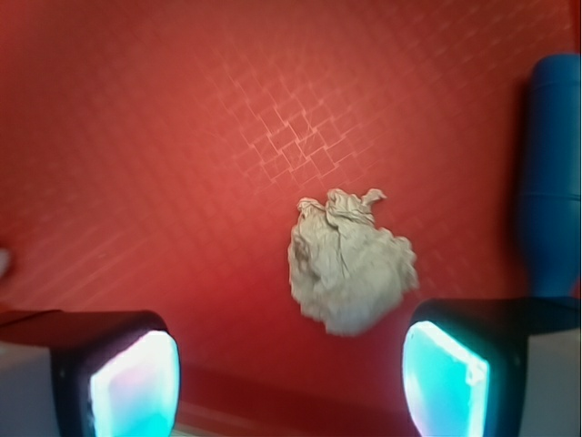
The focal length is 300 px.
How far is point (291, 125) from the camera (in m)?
0.12
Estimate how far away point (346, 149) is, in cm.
12.4
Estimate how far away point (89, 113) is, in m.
0.13
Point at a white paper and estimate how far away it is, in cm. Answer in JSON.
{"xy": [351, 262], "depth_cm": 10.2}
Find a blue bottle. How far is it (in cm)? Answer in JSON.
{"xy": [549, 173], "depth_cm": 9.9}
